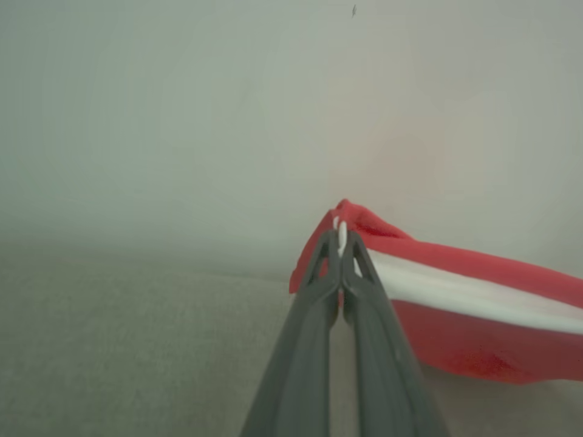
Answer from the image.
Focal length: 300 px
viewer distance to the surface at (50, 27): 27.9 centimetres
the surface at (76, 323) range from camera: 20.0 centimetres
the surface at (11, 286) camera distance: 21.0 centimetres
